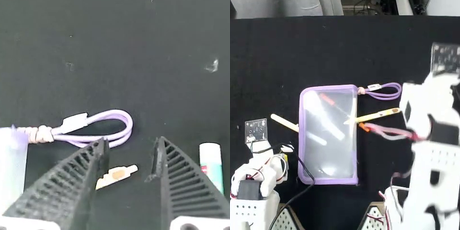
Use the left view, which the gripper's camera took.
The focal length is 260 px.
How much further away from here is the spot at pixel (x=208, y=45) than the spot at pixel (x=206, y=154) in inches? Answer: 2.5 inches farther.
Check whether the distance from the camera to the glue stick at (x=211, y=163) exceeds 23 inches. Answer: No
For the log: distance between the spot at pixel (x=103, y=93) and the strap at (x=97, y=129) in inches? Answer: roughly 1.8 inches
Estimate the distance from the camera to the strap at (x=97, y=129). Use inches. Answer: Roughly 11.6 inches from the viewpoint.
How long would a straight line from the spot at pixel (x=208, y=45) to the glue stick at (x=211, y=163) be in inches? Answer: Approximately 6.2 inches.
